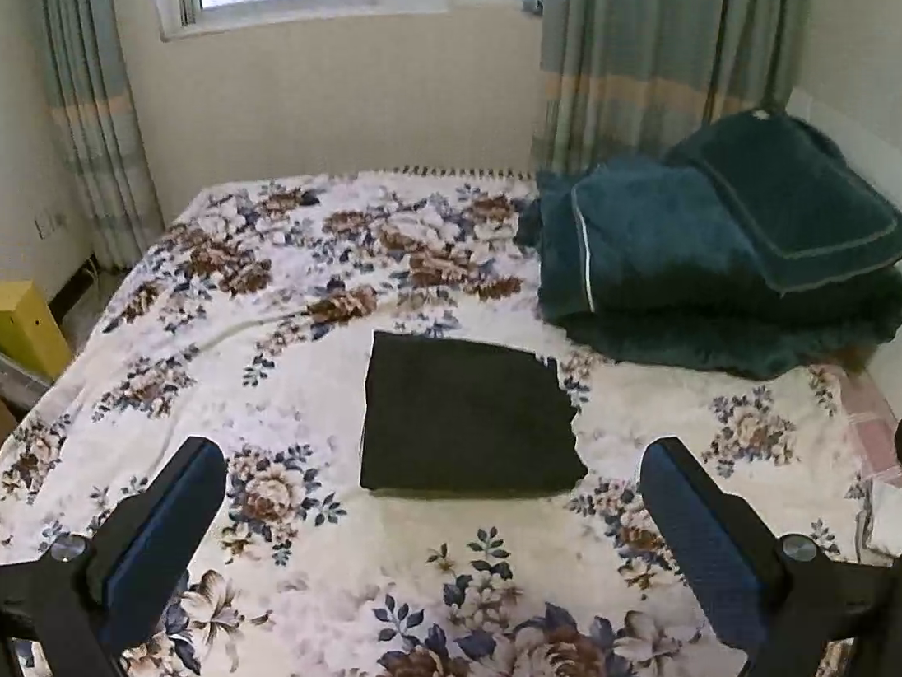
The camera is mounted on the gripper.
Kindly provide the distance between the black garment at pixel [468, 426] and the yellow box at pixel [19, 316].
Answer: About 92.4 cm.
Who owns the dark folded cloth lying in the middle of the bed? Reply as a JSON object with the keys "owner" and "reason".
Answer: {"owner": null, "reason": "I can't tell who owns it from a photo."}
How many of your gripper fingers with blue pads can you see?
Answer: Two.
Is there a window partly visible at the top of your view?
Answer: Yes, there is.
